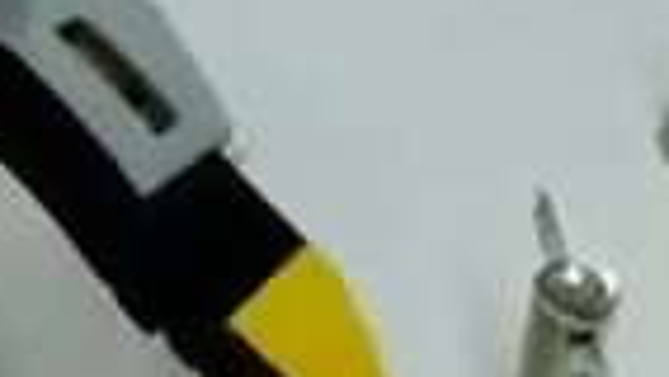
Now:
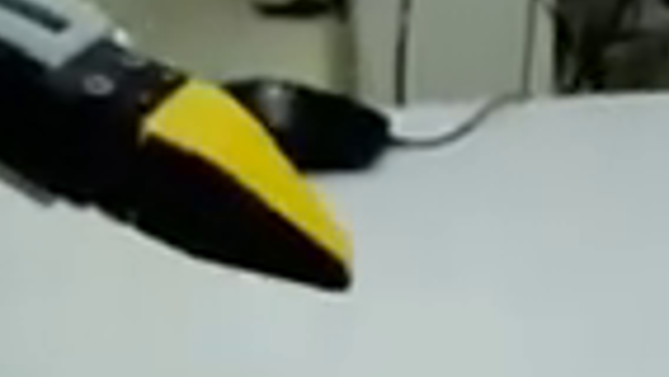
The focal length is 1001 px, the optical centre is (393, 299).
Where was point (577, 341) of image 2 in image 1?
out of view
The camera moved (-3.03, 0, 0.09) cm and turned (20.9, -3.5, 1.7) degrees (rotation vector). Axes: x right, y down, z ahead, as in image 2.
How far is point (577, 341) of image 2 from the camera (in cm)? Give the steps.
Same point in image 1: out of view, so can't triangulate
Depth: about 32.5 cm
